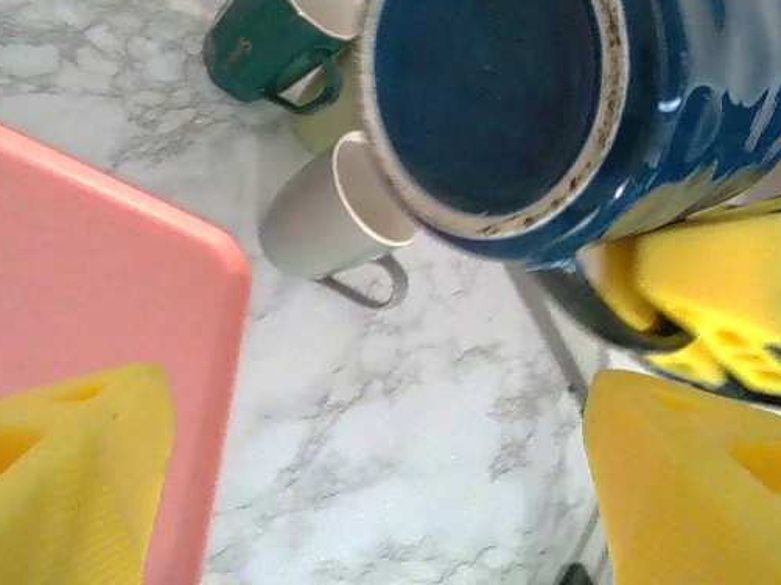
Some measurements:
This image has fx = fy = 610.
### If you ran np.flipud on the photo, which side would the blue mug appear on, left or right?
right

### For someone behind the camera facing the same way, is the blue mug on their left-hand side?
no

